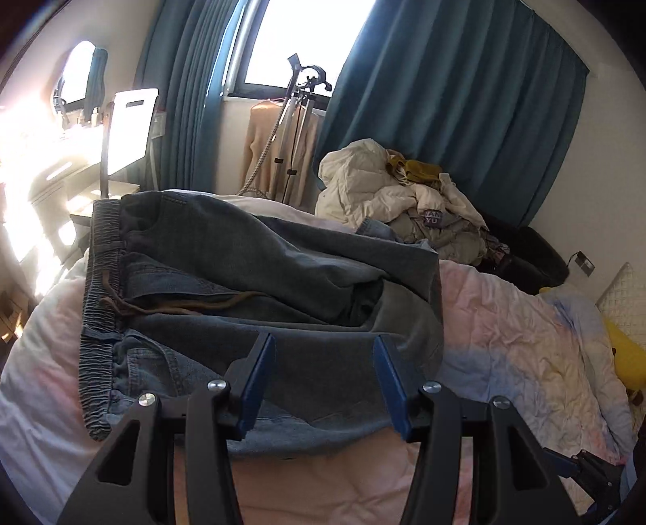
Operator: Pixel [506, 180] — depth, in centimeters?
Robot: Maybe 125.8 cm.
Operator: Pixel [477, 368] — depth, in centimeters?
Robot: Maybe 37.8 cm.
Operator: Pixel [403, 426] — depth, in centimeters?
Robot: Maybe 6.5 cm.
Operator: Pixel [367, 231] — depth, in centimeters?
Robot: Maybe 49.8 cm.
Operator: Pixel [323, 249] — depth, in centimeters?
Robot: Maybe 37.1 cm.
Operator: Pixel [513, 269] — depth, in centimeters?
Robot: Maybe 91.0 cm.
